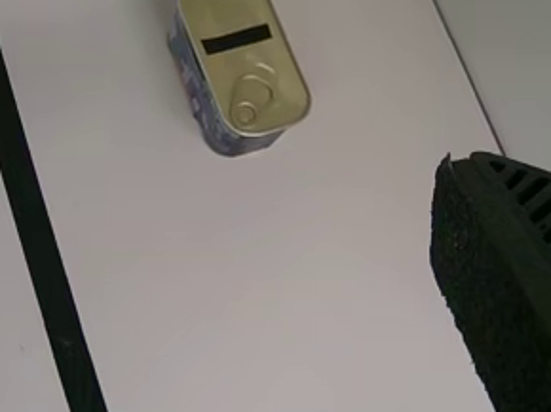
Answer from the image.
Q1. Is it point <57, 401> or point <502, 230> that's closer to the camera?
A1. Point <502, 230>

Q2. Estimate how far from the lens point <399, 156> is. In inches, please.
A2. ~19.3 in

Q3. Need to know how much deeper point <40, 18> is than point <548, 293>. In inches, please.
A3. ~13.8 in

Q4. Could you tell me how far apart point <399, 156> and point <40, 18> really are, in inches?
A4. ~9.5 in

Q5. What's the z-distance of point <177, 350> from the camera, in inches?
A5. ~16.2 in

